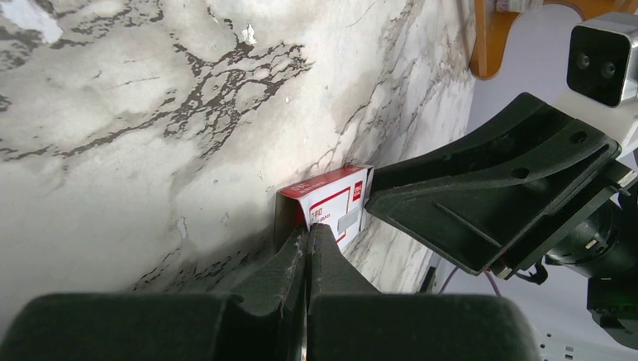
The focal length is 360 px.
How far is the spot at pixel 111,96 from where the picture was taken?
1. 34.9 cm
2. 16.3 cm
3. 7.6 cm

3

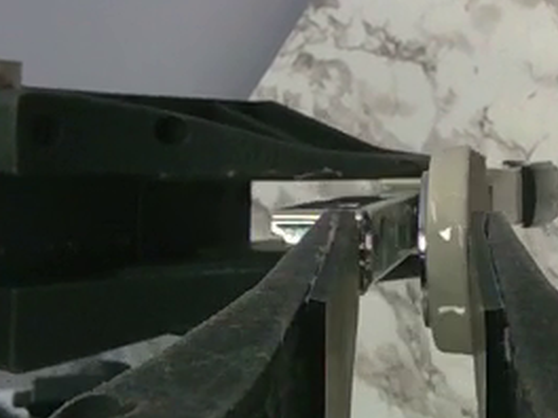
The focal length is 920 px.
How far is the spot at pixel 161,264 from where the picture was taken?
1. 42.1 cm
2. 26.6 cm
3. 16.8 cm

2

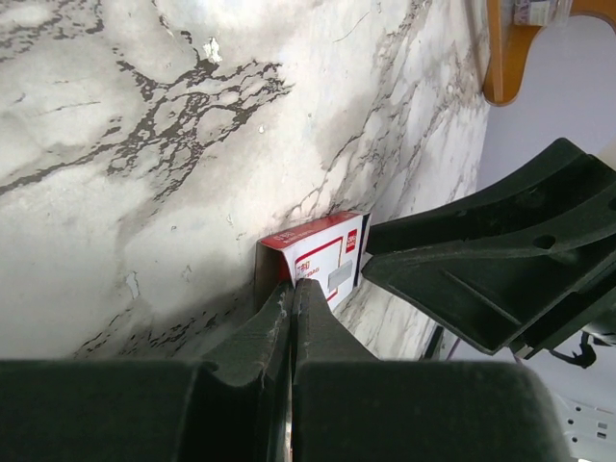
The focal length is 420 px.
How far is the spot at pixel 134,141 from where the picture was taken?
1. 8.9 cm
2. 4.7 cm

1

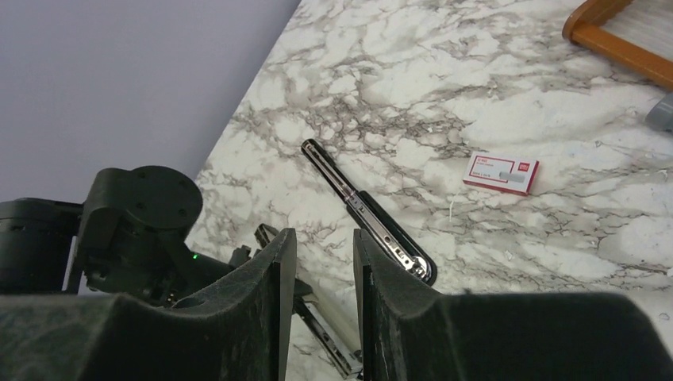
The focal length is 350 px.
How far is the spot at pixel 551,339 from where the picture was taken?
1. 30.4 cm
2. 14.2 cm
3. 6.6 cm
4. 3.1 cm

4

